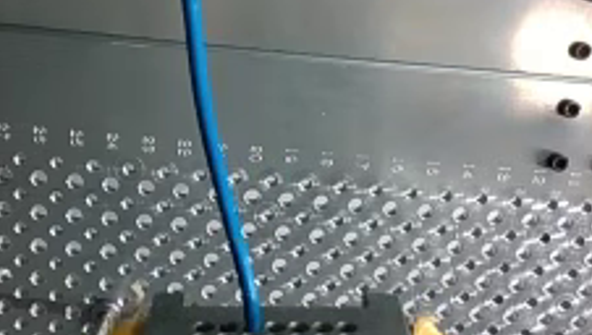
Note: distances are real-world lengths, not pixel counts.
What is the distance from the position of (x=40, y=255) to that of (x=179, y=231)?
0.268 ft

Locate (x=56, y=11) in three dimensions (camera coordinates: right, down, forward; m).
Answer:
(-0.126, -0.081, 0.418)

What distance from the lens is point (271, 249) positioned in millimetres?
454

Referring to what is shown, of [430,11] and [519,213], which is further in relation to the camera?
[519,213]

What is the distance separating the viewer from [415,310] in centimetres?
46.6

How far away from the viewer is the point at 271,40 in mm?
427

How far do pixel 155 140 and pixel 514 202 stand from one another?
207 millimetres

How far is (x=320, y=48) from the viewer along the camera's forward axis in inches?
16.91

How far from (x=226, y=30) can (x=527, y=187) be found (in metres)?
0.190

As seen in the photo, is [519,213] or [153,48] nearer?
[153,48]

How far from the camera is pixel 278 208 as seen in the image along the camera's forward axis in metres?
0.448

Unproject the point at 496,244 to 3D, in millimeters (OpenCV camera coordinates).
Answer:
(116, 45, 460)

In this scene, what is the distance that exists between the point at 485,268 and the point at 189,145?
186 millimetres

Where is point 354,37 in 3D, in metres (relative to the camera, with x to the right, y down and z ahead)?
(0.031, -0.068, 0.429)

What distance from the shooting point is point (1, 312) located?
455 mm

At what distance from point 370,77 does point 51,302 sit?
0.225 m

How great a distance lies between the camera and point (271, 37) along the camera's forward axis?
1.401 feet

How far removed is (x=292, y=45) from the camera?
0.429 m

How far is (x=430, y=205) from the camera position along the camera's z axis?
0.452 m

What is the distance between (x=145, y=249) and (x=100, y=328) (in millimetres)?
51
